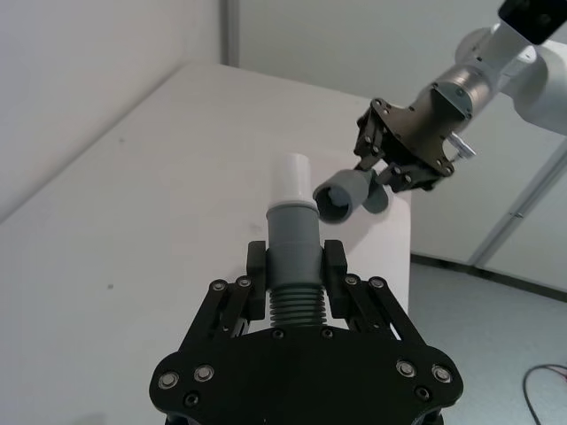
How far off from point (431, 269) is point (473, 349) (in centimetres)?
30.5

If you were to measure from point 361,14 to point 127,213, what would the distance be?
673mm

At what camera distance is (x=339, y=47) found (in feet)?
2.750

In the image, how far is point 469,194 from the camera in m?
1.037

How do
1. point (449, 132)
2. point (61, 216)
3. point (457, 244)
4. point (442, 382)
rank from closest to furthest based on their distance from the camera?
point (442, 382) → point (449, 132) → point (61, 216) → point (457, 244)

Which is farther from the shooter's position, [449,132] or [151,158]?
[151,158]

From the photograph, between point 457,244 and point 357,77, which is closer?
point 357,77

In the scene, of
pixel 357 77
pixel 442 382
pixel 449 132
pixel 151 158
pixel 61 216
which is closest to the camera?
pixel 442 382

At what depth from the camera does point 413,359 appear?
10.2 cm

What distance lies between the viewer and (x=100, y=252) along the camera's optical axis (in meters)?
0.393

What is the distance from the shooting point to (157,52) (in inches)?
25.71

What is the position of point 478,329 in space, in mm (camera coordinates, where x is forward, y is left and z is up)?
(1109, -629, -373)

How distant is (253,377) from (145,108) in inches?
25.76

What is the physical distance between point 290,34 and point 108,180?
0.598 m

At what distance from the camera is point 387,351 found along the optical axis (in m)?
0.104

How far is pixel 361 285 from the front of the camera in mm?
145

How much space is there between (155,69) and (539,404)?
4.250ft

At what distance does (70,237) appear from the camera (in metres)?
0.398

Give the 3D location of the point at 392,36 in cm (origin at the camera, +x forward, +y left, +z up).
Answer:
(79.1, -25.0, 40.5)

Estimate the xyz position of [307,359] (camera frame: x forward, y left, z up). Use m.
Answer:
(0.101, -0.007, -0.043)

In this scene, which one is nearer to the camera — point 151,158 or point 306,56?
point 151,158

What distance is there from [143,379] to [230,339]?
24.8cm

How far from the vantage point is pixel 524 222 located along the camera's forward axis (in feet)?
3.452
